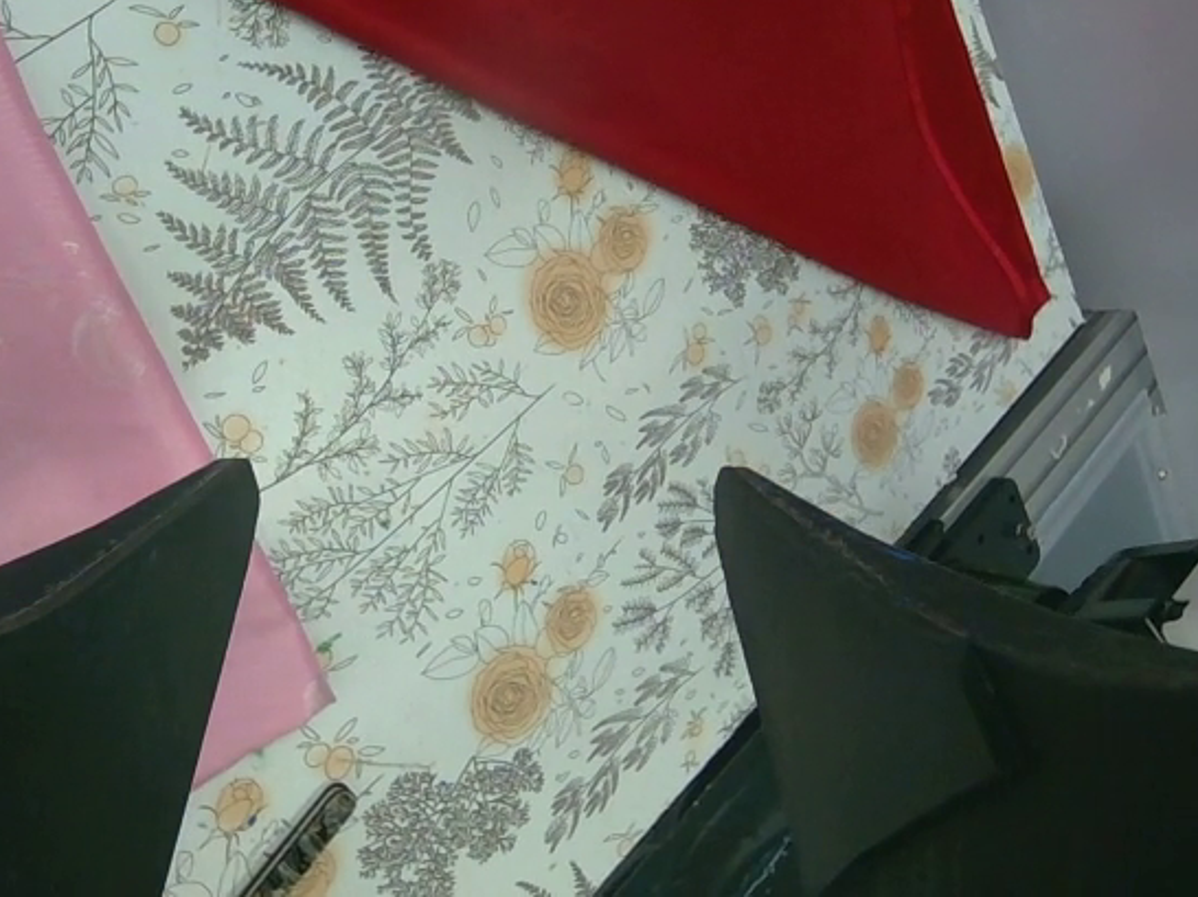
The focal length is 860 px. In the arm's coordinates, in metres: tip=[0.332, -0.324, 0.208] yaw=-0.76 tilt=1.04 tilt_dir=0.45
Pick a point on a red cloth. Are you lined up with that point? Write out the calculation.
Red cloth: at (722, 18)
Going straight down, the gripper lands at: (220, 453)
Gap right in the image: about 0.233 m
Gap up in the image: about 0.213 m
Image right, in the arm's axes = (cos(yaw), sin(yaw)) = (cos(-0.76), sin(-0.76)) = (0.725, -0.689)
Image up, in the arm's axes = (-sin(yaw), cos(yaw)) = (0.689, 0.725)
Move = gap right * image right + gap up * image up = 0.233 * (0.725, -0.689) + 0.213 * (0.689, 0.725) = (0.316, -0.006) m
New position = tip + move = (0.332, -0.324) + (0.316, -0.006) = (0.648, -0.330) m
Length of the move = sqrt(0.316^2 + (-0.006)^2) = 0.316 m
Lined up (within 0.02 m)? 0.316 >= 0.02, so no
